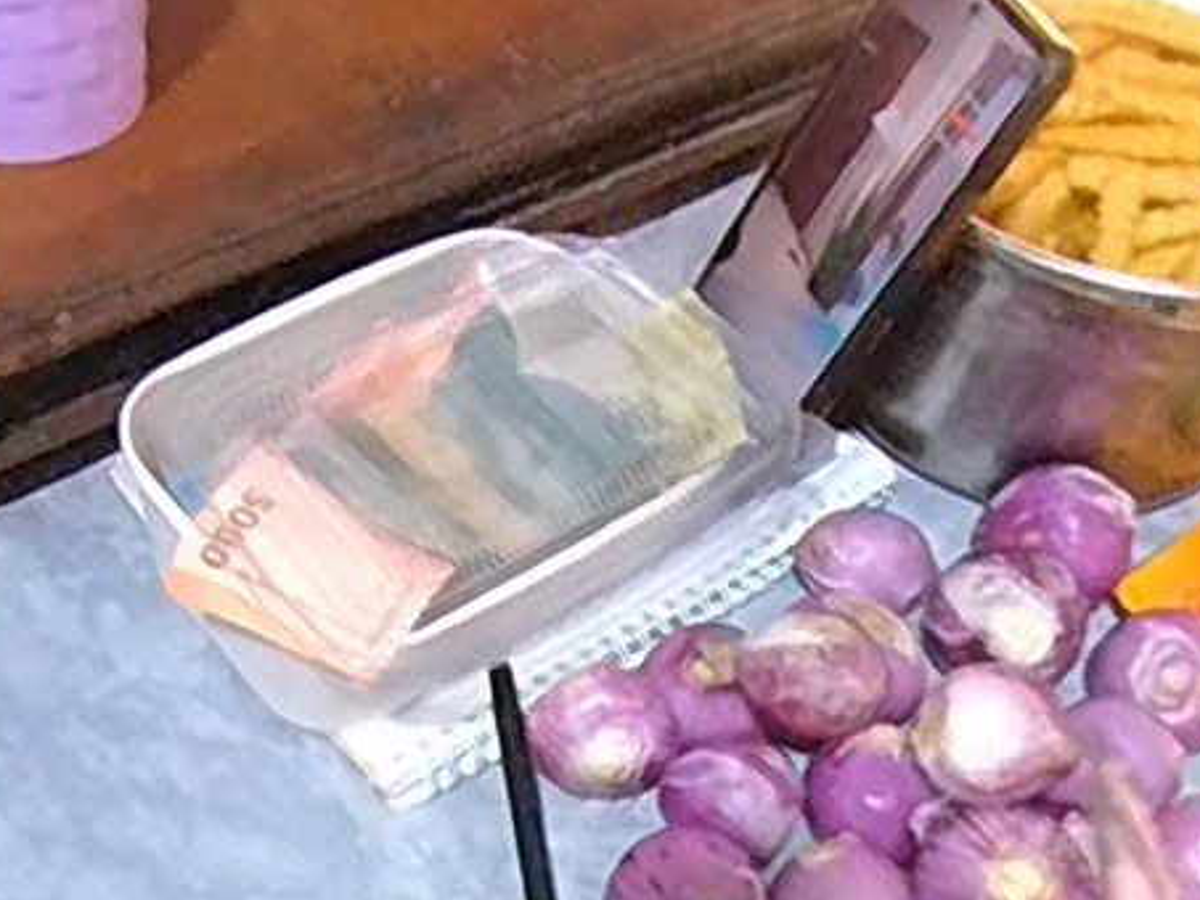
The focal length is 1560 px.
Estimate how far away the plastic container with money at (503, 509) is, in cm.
45.8
